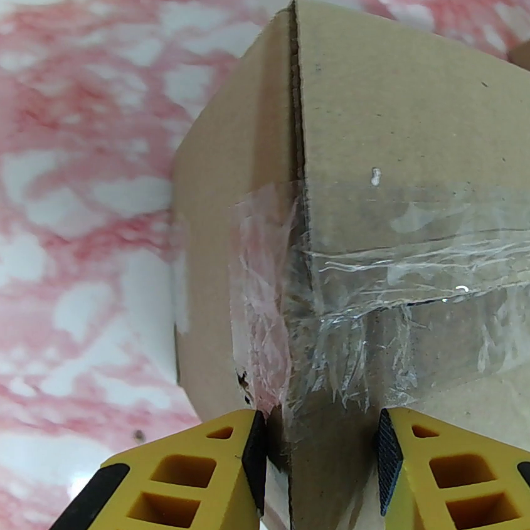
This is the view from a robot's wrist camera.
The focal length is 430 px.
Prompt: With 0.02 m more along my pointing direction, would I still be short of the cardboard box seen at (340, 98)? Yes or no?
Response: yes

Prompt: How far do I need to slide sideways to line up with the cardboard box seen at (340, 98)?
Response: 0.4 in right

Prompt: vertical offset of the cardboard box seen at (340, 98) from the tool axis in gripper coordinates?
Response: 2.5 in up

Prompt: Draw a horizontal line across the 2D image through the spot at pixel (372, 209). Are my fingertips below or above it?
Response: below

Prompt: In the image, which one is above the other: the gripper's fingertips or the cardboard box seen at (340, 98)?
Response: the cardboard box seen at (340, 98)

